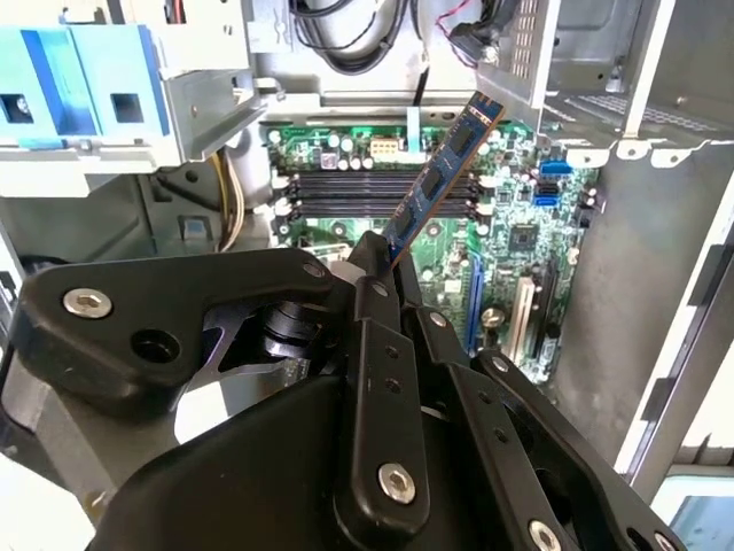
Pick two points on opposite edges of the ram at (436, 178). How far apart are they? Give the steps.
Actual size ≈ 5.5 cm
Edge pixels: (390, 246), (491, 99)
Apparent size = √((491 − 390)² + (246 − 99)²) = 178 px
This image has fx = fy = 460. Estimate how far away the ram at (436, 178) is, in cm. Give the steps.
Depth = focal length × actual size ÷ apparent size = 460 × 5.5 ÷ 178 = 14.2 cm
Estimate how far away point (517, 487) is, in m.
0.070
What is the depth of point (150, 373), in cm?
6.5
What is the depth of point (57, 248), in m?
0.247
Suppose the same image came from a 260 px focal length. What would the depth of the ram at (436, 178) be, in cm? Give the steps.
Depth = focal length × actual size ÷ apparent size = 260 × 5.5 ÷ 178 = 8.0 cm
